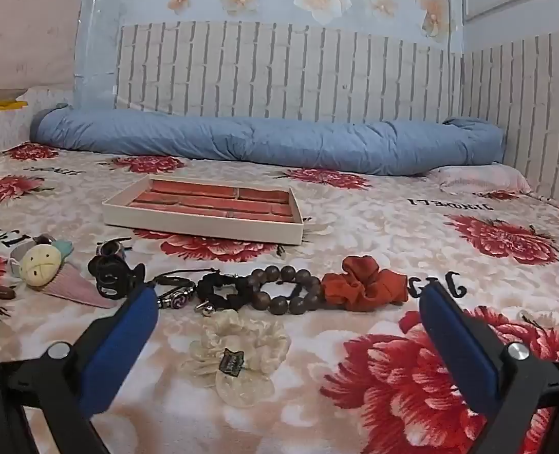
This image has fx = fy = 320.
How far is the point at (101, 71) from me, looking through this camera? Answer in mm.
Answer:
1339 mm.
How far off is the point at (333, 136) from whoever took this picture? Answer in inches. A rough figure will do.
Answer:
43 in.
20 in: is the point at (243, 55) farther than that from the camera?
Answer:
Yes.
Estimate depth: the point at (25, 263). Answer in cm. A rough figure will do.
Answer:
26 cm.
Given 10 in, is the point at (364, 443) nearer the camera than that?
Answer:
Yes.
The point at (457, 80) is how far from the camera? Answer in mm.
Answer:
1360 mm.
